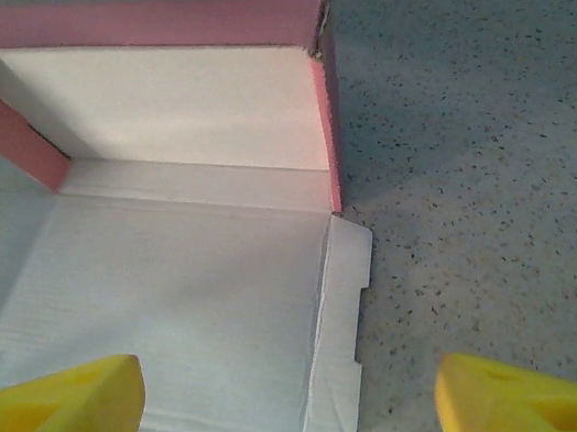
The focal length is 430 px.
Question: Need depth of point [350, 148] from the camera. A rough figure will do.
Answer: ~279 mm

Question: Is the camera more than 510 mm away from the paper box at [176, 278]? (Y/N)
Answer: N

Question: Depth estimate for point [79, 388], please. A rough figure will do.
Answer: ~73 mm

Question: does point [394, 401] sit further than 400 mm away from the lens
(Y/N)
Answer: N

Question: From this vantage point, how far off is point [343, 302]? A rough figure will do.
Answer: ~230 mm

